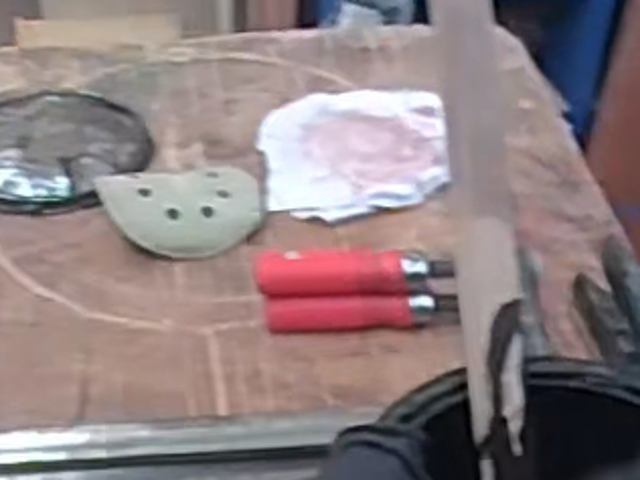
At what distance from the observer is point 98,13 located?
7.221 feet

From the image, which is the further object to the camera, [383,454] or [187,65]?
[187,65]

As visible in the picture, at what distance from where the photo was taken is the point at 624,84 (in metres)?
2.090

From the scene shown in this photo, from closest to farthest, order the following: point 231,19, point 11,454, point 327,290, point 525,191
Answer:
point 11,454 < point 327,290 < point 525,191 < point 231,19

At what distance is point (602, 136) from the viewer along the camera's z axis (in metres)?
2.120

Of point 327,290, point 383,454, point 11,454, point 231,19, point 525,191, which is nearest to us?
point 383,454

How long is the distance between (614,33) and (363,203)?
1267 millimetres

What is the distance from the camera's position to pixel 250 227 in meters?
0.872

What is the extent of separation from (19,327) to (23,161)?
17.6cm

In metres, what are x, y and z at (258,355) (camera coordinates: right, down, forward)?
(-0.039, 0.073, 0.791)

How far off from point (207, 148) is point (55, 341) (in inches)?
9.38

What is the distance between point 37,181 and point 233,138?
16.0 cm

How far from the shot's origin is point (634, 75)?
208.5cm

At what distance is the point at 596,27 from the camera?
205.5 centimetres

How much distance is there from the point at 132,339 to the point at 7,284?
0.106 meters

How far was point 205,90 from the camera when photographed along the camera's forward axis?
1022 millimetres

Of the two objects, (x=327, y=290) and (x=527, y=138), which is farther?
(x=527, y=138)

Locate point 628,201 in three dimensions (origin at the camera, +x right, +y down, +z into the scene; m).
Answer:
(0.514, -0.064, 2.160)

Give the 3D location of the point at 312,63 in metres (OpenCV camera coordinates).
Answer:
(-0.007, -0.150, 1.071)

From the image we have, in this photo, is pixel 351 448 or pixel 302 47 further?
pixel 302 47

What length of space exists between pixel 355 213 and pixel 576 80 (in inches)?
50.68

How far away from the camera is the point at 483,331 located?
1.642 ft

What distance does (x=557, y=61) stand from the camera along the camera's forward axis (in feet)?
6.863
